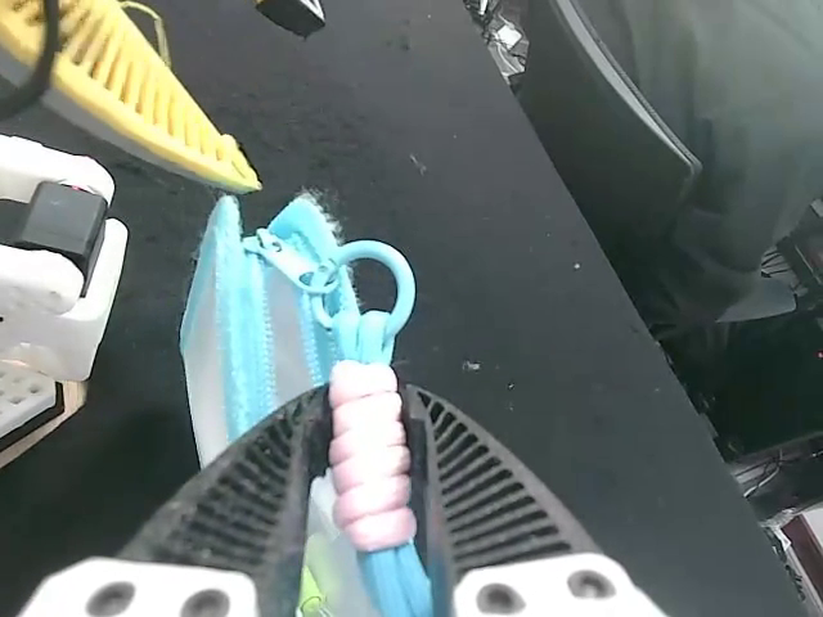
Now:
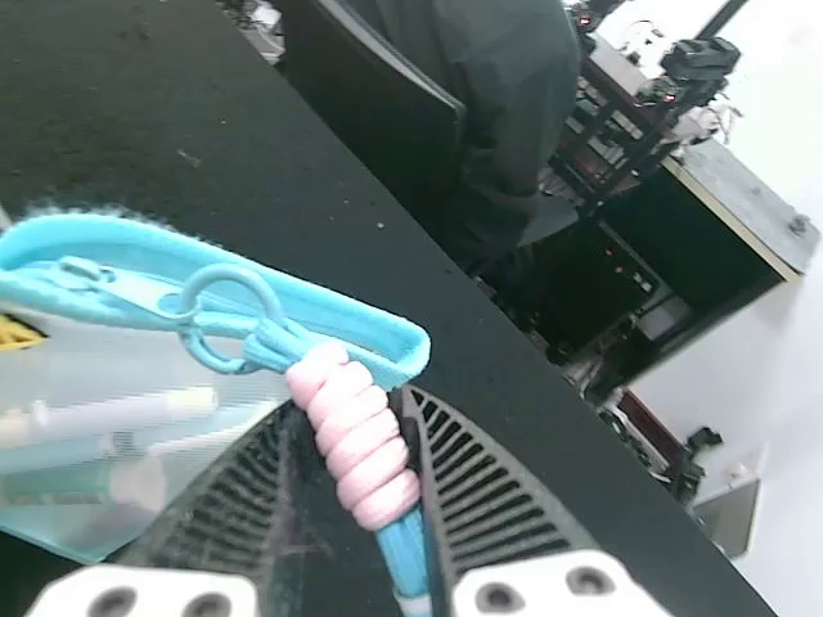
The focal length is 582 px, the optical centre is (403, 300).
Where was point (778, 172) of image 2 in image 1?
out of view
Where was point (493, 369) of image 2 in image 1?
[656, 446]
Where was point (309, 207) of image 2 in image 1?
[511, 233]
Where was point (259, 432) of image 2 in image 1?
on the gripper
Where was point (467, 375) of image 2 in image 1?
[626, 444]
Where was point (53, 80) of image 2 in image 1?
[325, 73]
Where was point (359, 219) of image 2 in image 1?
[556, 255]
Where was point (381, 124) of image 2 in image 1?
[602, 163]
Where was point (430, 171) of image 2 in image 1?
[640, 221]
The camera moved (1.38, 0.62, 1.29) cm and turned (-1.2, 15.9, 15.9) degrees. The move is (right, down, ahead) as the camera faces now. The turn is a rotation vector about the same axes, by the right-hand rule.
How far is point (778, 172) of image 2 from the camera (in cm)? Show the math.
In image 1: out of view, so can't triangulate
Depth by eye ≈ 164.8 cm
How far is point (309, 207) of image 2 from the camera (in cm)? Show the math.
In image 1: (511, 233)
Lens distortion: small
Without the rotation = (511, 233) rotated by (1.2, -15.9, -15.9) degrees = (326, 217)
Shift in x = 326 - 309 = 17 px
Pixels from centre = 326 - 403 = -77 px
Depth = (focal length × move right - pixels from centre × move ahead) / shift = (582 × 1.38 - (-77) × 1.29) / 17 = (803.16 - (-99.33)) / 17 = 902.49 / 17 = 53.1 cm
